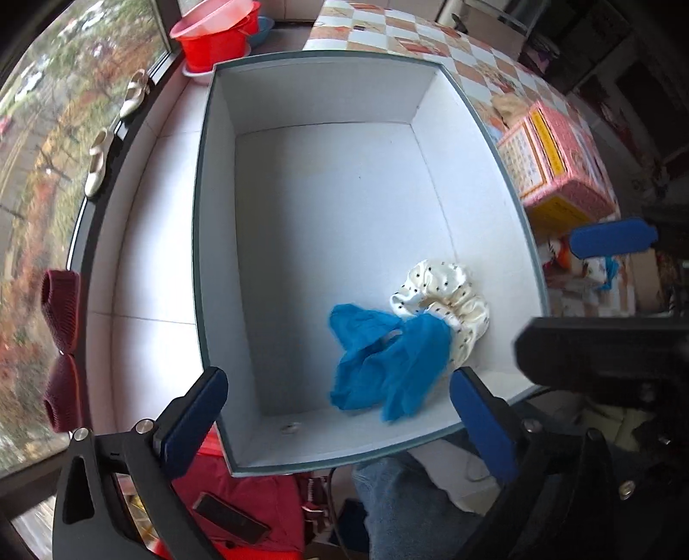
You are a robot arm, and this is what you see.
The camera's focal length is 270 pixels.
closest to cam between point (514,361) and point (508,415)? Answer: point (508,415)
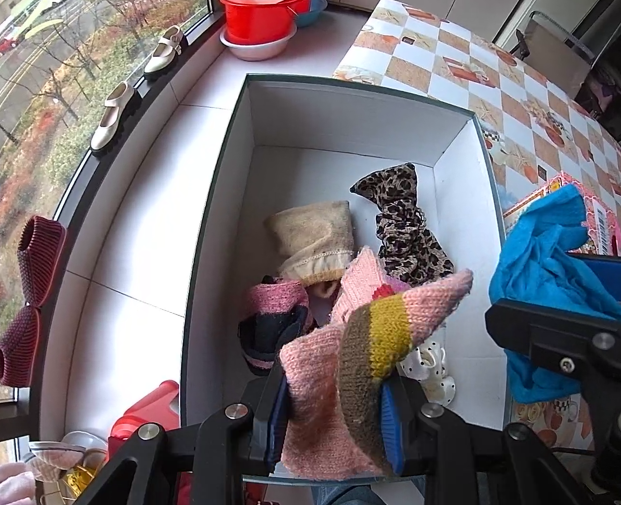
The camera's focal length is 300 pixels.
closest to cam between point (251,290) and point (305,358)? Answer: point (305,358)
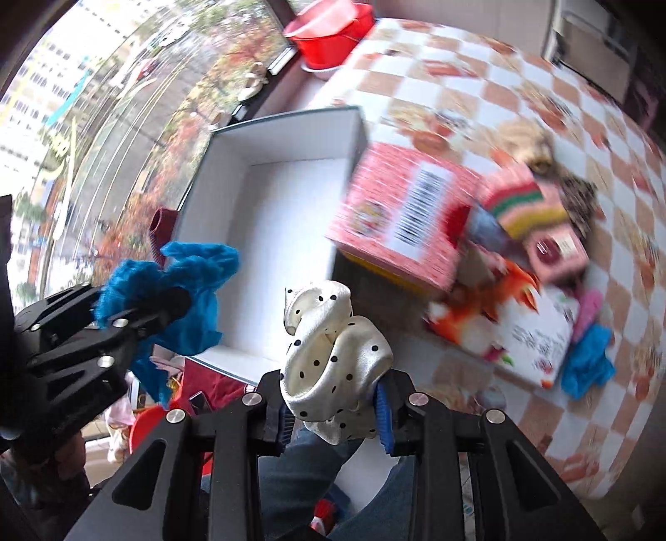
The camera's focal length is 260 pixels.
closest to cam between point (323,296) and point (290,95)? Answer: point (323,296)
